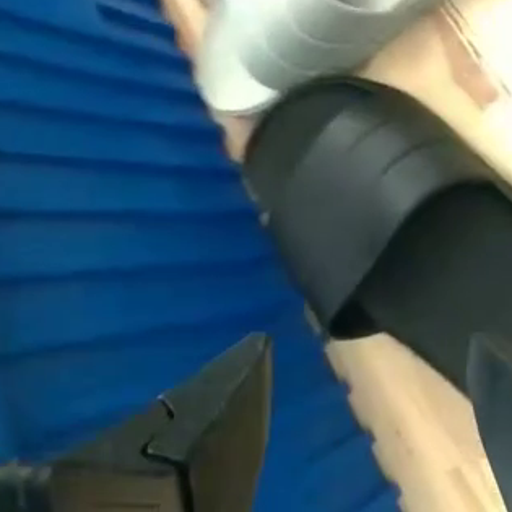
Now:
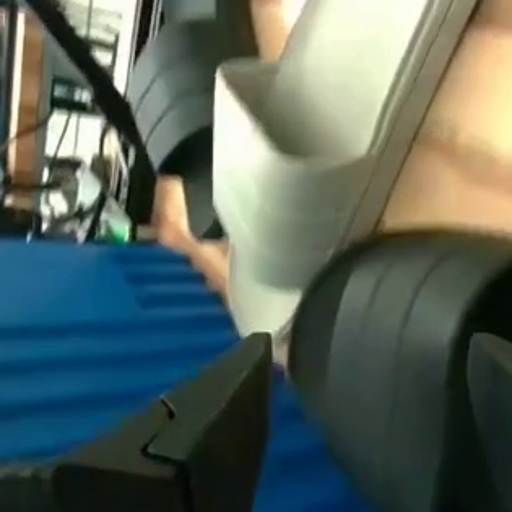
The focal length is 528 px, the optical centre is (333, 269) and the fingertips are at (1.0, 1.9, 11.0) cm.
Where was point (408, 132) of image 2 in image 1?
[427, 3]
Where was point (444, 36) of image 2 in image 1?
out of view
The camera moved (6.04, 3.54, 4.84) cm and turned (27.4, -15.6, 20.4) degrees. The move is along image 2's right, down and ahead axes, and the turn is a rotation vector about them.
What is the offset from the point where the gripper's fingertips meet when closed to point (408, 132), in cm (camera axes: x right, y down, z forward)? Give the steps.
Match in image 1: (427, 3)
Lens distortion: small
Corrected for the turn = (427, 3) rotated by (-27.4, 15.6, -20.4) degrees = (511, 225)
Disparity in x = 511 − 408 = 103 px
Pixels from centre = 511 − 333 = 178 px
Depth = (focal length × move right − pixels from centre × move ahead) ÷ disparity = (528 × 6.04 − 178 × 4.84) ÷ 103 = (3189.12 − 861.52) ÷ 103 = 2327.6 ÷ 103 = 22.6 cm
Right of the camera = (x − centre x) × depth ÷ focal length = (408 − 333) × 22.6 ÷ 528 = 3.2 cm
Down from the camera = (y − centre y) × depth ÷ focal length = (132 − 269) × 22.6 ÷ 528 = -5.9 cm
From the fingertips = (right, down, depth) − fingertips = (3.2, -5.9, 22.6) − (1.0, 1.9, 11.0) = (2.2, -7.8, 11.6) cm
Is that point where the fingertips would close? no
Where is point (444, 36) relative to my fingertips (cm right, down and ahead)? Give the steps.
Match in image 1: out of view, so can't triangulate
Depth ≈ 20.0 cm
Right of the camera = (x − centre x) × depth ÷ focal length = (444 − 333) × 20.0 ÷ 528 = 4.2 cm
Down from the camera = (y − centre y) × depth ÷ focal length = (36 − 269) × 20.0 ÷ 528 = -8.8 cm
From the fingertips = (right, down, depth) − fingertips = (4.2, -8.8, 20.0) − (1.0, 1.9, 11.0) = (3.2, -10.7, 9.0) cm
Is that point where the fingertips would close? no
